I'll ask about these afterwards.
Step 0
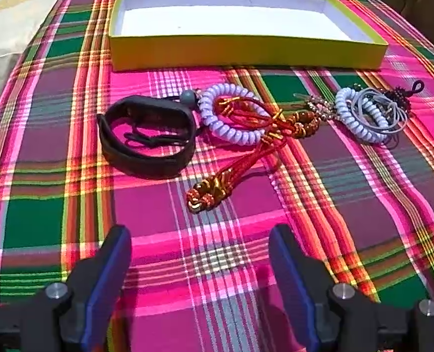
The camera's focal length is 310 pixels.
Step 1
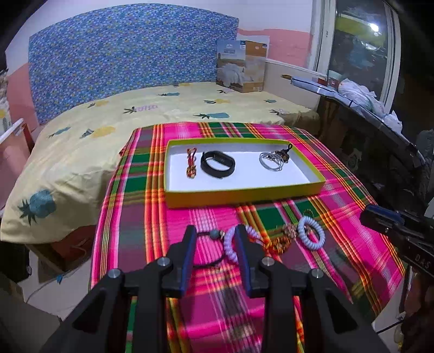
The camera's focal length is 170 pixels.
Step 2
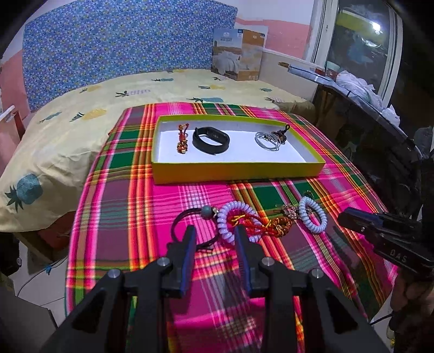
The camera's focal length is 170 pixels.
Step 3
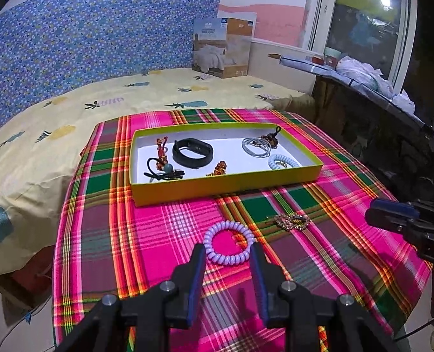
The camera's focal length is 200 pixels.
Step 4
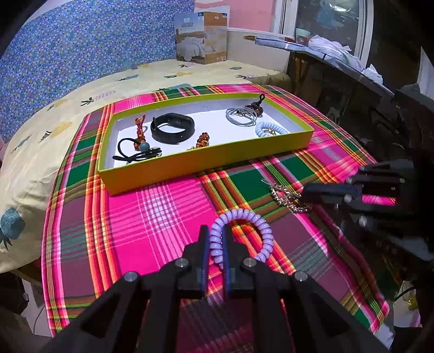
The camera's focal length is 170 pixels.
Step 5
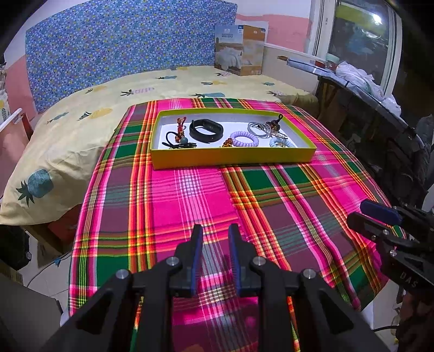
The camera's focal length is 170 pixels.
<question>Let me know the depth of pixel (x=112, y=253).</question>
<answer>13.9 cm</answer>
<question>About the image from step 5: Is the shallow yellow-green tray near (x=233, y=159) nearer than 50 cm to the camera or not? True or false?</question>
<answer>true</answer>
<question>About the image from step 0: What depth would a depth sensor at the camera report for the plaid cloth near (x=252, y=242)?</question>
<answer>16.1 cm</answer>
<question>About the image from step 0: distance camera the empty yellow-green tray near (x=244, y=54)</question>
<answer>25.0 cm</answer>
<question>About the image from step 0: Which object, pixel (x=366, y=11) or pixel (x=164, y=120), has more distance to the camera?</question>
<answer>pixel (x=366, y=11)</answer>
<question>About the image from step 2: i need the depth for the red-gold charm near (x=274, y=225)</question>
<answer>18.0 cm</answer>
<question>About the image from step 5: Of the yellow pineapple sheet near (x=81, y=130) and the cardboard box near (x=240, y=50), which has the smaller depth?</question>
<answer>the yellow pineapple sheet</answer>
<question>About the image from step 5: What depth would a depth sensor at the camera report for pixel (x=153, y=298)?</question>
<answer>5.3 cm</answer>
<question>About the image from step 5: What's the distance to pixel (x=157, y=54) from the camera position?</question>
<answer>102.1 cm</answer>
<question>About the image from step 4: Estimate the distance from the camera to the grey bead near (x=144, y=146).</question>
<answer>18.1 cm</answer>
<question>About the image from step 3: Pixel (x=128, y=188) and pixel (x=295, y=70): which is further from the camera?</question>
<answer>pixel (x=295, y=70)</answer>
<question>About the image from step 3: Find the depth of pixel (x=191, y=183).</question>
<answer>21.7 cm</answer>
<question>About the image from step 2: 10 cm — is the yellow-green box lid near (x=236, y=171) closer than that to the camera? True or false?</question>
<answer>false</answer>
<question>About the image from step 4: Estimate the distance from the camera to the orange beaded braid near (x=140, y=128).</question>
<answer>22.2 cm</answer>
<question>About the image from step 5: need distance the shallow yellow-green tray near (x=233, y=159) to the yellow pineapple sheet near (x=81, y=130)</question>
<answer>56.5 cm</answer>
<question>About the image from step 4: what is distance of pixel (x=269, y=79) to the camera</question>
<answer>85.3 cm</answer>
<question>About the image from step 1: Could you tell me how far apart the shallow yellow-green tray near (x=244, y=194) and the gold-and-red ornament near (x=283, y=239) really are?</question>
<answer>8.4 cm</answer>
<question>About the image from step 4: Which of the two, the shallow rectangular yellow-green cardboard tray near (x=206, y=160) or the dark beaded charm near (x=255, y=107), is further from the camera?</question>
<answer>the dark beaded charm</answer>
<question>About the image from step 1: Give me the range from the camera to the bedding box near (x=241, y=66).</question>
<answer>115.9 cm</answer>
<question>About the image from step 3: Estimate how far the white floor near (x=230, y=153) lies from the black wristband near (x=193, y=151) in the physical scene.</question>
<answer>6.2 cm</answer>
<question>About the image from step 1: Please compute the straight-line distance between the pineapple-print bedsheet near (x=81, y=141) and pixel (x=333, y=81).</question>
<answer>123.3 cm</answer>
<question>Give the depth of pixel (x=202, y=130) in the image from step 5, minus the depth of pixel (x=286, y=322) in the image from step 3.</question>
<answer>25.8 cm</answer>
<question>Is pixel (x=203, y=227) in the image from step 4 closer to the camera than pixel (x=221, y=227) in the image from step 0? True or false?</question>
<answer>true</answer>
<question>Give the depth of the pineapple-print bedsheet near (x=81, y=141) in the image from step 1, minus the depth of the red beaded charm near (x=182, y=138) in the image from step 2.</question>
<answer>22.0 cm</answer>
